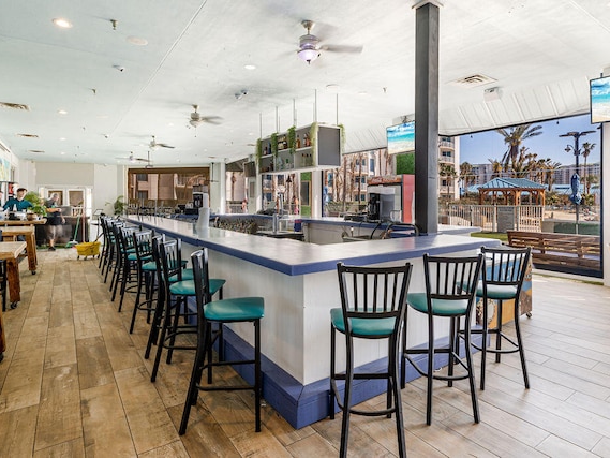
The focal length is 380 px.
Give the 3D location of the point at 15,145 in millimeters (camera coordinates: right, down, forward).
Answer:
(-8828, -2555, 12030)

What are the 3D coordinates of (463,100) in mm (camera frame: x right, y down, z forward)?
(2981, -2414, 7062)

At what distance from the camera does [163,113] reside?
8.00 metres

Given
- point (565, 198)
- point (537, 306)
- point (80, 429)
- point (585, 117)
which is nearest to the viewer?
point (80, 429)

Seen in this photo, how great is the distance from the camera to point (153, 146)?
10478 mm

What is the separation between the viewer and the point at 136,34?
4333mm

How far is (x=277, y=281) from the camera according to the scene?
2672mm

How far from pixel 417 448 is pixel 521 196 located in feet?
31.7

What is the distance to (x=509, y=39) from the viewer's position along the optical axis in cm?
433

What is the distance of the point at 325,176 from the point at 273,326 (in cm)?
955

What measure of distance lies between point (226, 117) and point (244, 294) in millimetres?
6154

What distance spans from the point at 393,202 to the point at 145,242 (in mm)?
3153

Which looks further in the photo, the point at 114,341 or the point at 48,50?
the point at 48,50

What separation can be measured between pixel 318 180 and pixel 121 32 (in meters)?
7.97

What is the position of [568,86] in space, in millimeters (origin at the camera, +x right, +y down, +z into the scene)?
(4268, -2307, 6023)

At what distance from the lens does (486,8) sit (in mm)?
3642

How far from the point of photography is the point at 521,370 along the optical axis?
2965mm

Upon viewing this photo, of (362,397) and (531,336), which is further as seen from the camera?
(531,336)

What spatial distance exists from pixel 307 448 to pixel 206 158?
14.3 metres

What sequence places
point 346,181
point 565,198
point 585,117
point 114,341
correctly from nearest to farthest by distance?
point 114,341 < point 585,117 < point 565,198 < point 346,181

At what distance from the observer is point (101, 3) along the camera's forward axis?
12.0ft

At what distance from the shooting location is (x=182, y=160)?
1584cm

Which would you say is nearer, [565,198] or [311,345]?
[311,345]
